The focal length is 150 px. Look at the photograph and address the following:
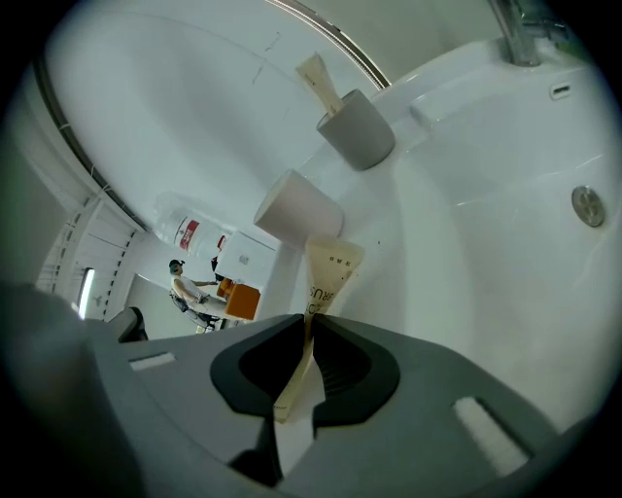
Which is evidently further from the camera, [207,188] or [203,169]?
[207,188]

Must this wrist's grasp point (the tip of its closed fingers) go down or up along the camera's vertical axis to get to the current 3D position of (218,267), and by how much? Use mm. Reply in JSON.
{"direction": "down", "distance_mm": 98}

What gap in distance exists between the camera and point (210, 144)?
0.344 metres

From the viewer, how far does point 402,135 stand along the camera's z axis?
0.162 m

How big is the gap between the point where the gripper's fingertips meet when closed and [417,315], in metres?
0.085

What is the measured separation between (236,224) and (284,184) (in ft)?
2.663

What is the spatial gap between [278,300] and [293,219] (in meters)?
0.131

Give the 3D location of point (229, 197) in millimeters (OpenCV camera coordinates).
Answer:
(-366, -206, 588)

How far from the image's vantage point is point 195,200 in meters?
0.691

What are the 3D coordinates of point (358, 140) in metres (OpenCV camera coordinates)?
(0.060, -0.134, 0.163)

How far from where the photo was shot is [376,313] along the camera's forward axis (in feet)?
0.364

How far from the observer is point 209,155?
384 mm

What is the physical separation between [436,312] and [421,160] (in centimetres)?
15.8

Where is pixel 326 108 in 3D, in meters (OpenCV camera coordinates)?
(0.022, -0.210, 0.179)

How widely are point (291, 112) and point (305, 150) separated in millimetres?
94

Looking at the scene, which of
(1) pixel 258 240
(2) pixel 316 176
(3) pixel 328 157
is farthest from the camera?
(1) pixel 258 240

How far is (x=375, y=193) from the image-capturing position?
0.556 feet

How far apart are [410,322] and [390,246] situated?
68 millimetres

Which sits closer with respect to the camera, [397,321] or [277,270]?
[397,321]

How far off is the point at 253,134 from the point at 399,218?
38.2cm

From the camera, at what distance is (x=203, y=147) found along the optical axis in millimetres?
357

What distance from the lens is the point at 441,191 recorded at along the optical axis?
0.106m

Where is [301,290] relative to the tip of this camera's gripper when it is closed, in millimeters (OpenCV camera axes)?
(-7, 11, 91)

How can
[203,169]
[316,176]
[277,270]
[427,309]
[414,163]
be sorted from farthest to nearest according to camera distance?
[203,169] → [316,176] → [277,270] → [414,163] → [427,309]

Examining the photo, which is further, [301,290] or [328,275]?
[301,290]

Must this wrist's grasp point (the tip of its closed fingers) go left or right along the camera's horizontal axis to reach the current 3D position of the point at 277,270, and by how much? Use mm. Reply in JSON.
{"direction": "left", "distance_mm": 48}

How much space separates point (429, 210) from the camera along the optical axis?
111 millimetres
